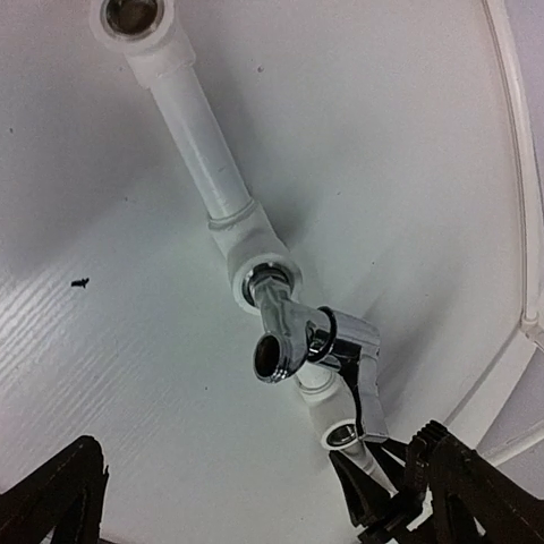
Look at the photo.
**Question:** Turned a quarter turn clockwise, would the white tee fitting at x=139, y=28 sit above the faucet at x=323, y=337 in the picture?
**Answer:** yes

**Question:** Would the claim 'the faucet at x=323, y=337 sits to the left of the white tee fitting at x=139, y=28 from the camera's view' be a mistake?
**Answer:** yes

